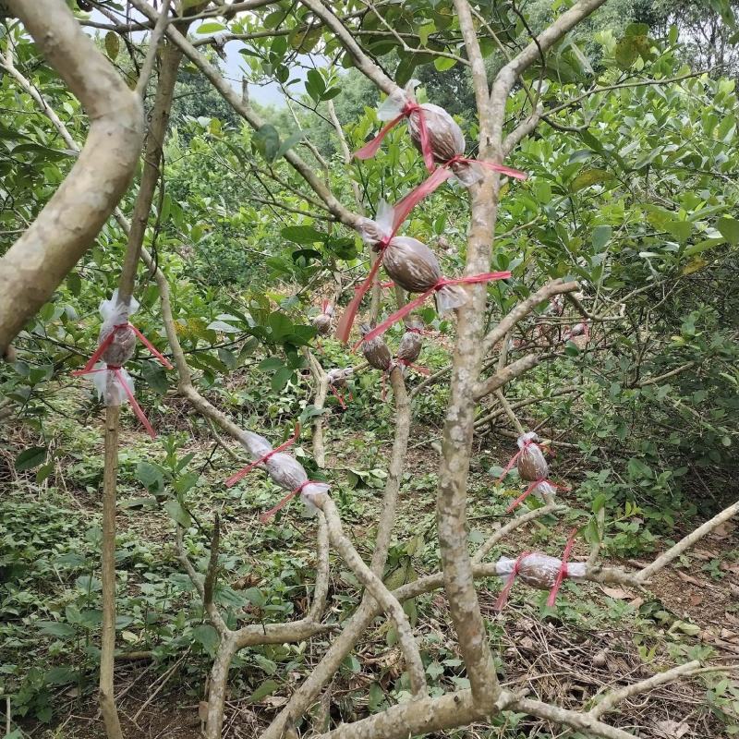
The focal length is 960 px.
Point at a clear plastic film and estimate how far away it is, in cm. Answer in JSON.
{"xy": [539, 570], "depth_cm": 155.0}
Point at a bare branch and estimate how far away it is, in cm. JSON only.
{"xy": [379, 596], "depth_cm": 151.3}
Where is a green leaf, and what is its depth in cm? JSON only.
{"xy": [302, 235], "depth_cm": 166.5}
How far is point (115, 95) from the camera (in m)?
1.06
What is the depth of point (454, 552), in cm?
128.3
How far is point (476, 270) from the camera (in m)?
1.31
